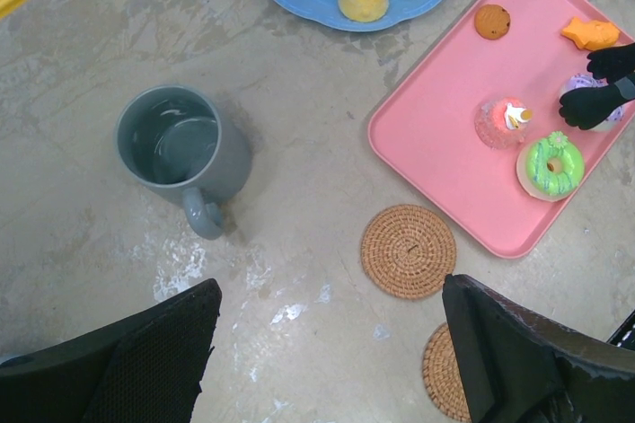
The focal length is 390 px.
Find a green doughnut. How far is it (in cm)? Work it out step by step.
Pixel: (554, 156)
Edge pixels: (538, 141), (572, 192)
Apparent span = sqrt((572 - 538)^2 + (192 - 141)^2) = 61 px
True span ≈ 6.3 cm
Depth = focal length * true span / apparent span = 390 * 6.3 / 61 = 40.3 cm
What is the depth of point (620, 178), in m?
0.435
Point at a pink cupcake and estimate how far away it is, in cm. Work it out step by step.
Pixel: (504, 116)
Edge pixels: (474, 123), (528, 123)
Apparent span = 528 - 474 = 54 px
True span ≈ 5.5 cm
Depth = focal length * true span / apparent span = 390 * 5.5 / 54 = 39.7 cm
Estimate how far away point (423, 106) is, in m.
0.427
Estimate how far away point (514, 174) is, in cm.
42.5
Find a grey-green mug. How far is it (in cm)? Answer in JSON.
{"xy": [184, 150], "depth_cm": 39.4}
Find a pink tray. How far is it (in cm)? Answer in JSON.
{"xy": [477, 69], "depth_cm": 43.7}
